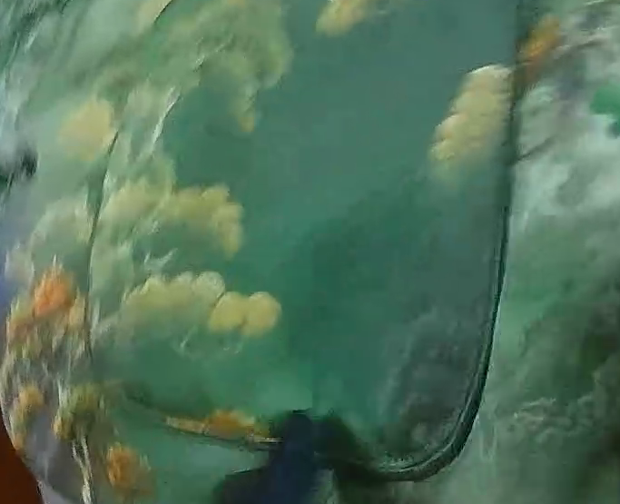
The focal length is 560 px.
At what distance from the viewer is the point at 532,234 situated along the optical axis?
8.3cm

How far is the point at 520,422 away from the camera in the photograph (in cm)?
7.8

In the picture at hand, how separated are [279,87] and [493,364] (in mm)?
75

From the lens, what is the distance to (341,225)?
10.4 centimetres

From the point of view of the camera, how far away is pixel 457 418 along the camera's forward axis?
8.4 centimetres

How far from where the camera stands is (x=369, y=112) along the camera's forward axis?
10.5cm

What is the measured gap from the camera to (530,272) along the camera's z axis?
8.2 centimetres

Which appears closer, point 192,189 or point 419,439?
point 419,439

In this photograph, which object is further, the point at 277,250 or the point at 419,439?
the point at 277,250

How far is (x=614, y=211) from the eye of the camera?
0.075 metres

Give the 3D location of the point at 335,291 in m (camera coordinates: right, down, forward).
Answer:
(0.005, 0.007, 0.104)

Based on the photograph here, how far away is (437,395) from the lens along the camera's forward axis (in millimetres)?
86

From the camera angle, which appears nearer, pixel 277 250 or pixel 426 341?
pixel 426 341

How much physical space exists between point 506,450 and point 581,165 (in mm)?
47

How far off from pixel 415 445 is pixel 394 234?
37mm

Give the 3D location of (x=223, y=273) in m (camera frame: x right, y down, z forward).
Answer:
(-0.019, 0.005, 0.119)

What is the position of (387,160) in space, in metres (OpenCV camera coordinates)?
(0.014, -0.017, 0.101)

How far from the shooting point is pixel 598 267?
0.247ft

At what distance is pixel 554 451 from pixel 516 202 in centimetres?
4.0
